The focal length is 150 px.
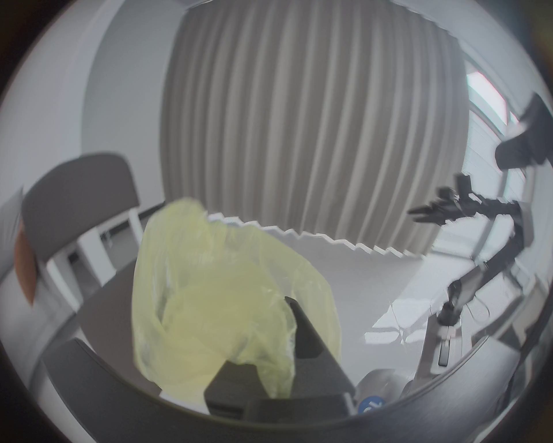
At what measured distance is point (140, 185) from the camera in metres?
0.371
